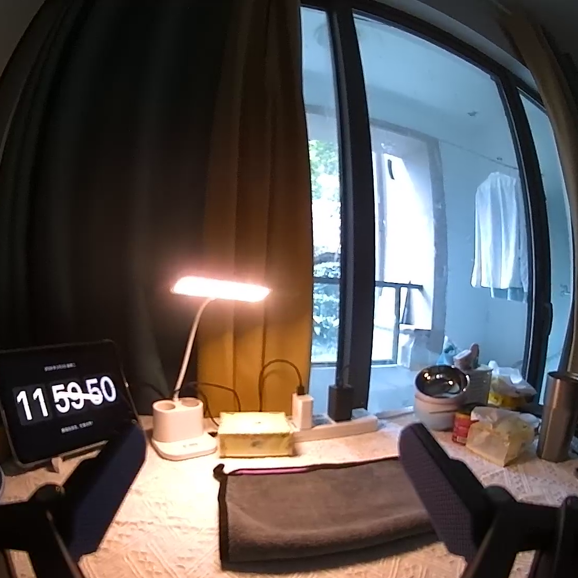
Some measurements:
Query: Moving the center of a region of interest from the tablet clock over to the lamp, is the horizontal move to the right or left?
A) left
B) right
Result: B) right
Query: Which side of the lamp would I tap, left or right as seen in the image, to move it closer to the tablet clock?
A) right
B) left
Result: A) right
